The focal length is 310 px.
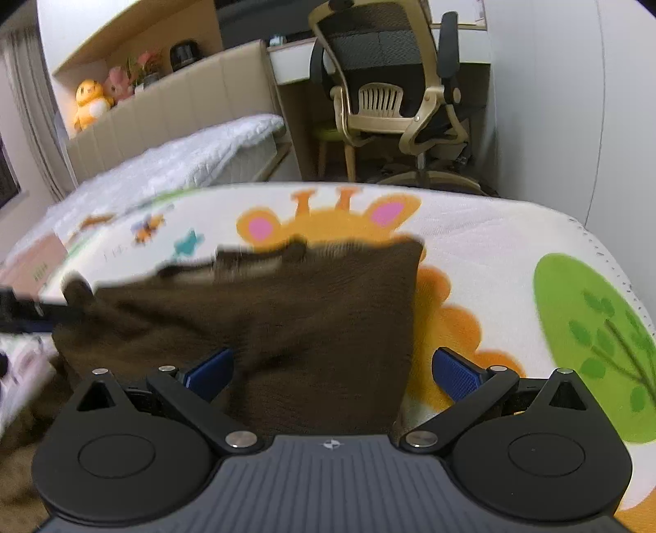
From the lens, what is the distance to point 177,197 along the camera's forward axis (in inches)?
15.95

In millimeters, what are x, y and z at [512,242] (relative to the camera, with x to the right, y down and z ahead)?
(138, -28, 207)

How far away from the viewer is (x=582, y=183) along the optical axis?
54.3 cm

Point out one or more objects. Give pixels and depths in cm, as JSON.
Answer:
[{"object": "office chair", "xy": [390, 82], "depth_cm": 88.9}, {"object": "white play mat", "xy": [484, 245], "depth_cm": 20.8}, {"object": "small plastic chair", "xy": [379, 100], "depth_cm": 91.3}, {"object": "white quilt", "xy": [184, 160], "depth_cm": 72.8}, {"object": "dark brown knitted garment", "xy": [311, 311], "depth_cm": 15.6}]

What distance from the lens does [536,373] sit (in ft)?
0.413

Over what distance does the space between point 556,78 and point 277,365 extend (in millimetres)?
916

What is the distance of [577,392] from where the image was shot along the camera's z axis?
0.064m

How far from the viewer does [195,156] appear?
2.347ft

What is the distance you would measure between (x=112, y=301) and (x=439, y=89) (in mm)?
930

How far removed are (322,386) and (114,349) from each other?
5.61 inches

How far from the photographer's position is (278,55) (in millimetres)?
1006

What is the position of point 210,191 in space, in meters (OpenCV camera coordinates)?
(-0.171, -0.122, 0.391)

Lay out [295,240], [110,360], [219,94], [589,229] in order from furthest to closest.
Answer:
[219,94], [589,229], [295,240], [110,360]

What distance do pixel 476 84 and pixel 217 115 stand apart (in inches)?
45.03

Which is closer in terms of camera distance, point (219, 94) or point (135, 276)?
point (135, 276)

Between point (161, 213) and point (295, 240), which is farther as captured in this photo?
point (161, 213)

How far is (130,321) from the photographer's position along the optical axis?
16.8 cm

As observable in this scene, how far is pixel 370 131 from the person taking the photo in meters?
0.981
